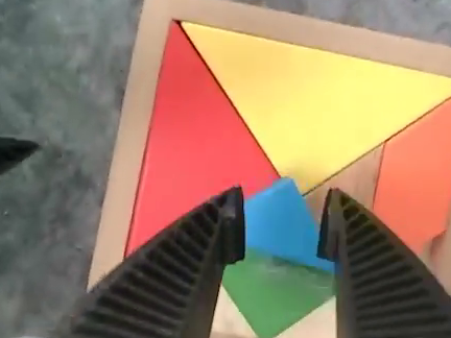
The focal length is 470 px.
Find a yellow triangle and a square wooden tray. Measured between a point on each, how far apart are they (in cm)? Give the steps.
Yellow triangle: at (325, 101), depth ≈ 15.9 cm
Square wooden tray: at (325, 27), depth ≈ 15.9 cm
Difference in the image plane ≈ 2.5 cm
Depth difference = 15.9 − 15.9 = 0.0 cm
Distance = √(difference in the image plane² + depth difference²) = √(2.5² + 0.0²) = 2.5 cm
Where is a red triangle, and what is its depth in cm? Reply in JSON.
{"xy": [190, 149], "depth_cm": 16.0}
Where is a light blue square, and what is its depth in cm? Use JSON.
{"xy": [288, 227], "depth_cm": 15.5}
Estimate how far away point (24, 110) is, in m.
0.163
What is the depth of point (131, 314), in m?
0.084
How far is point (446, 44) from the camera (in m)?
0.163
